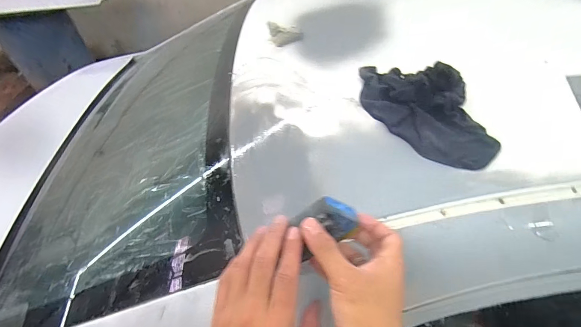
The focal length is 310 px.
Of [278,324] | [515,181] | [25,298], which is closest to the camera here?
[278,324]

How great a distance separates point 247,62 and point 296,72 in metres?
0.149

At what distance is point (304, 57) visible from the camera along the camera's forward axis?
2.109ft

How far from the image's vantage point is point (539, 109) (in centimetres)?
44.2

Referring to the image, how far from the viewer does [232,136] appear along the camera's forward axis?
22.71 inches

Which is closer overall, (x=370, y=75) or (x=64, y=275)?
(x=370, y=75)

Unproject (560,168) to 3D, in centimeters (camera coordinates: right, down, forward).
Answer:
(33.9, 0.6, 39.0)

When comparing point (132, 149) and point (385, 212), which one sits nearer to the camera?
point (385, 212)

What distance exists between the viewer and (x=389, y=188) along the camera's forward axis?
43.7 cm

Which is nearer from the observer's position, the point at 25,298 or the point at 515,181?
the point at 515,181

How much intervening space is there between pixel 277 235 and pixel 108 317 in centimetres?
36.8

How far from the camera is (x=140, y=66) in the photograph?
50.58 inches

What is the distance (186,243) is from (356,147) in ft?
1.011

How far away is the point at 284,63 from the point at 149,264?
1.504 feet

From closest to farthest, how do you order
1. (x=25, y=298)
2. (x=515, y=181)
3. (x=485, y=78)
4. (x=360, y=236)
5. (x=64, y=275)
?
(x=360, y=236)
(x=515, y=181)
(x=485, y=78)
(x=64, y=275)
(x=25, y=298)

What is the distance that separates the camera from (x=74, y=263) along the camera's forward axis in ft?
1.929

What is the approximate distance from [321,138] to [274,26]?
332mm

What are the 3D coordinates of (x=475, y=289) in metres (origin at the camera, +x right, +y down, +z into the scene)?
(0.223, 0.152, 0.375)

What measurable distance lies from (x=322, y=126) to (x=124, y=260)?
402 mm

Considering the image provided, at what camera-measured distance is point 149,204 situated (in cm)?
57.7

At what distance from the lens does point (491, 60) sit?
497 mm

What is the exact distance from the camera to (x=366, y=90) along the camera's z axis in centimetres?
51.7

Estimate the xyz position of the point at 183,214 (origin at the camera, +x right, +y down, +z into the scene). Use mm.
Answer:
(-182, 86, 526)
